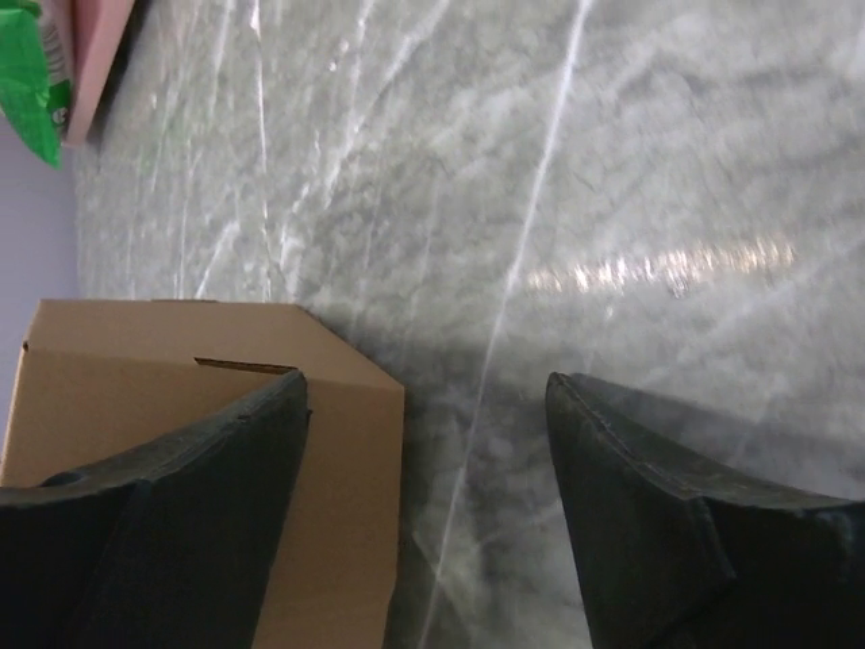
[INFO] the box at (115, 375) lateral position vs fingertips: left: 3 in
